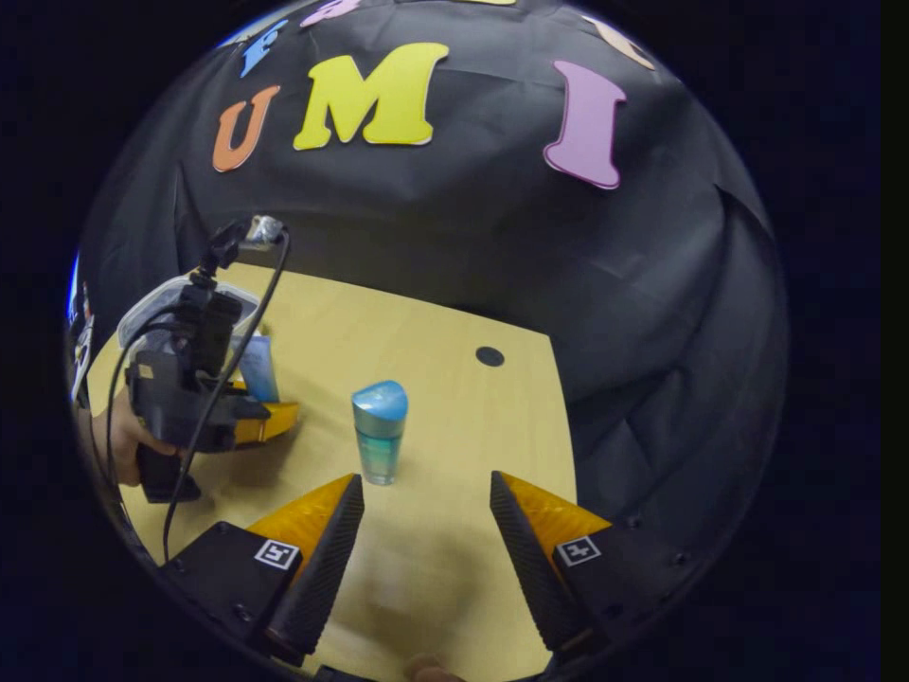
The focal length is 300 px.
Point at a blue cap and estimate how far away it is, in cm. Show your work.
Position in the image: (382, 401)
Opposite edges: (353, 409), (406, 409)
Apparent size = 406 - 353 = 53 px
True size ≈ 3.9 cm
Depth = focal length × true size / apparent size = 300 × 3.9 / 53 = 22.1 cm
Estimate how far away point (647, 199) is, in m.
0.411
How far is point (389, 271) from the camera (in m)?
0.642
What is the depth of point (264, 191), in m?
0.585
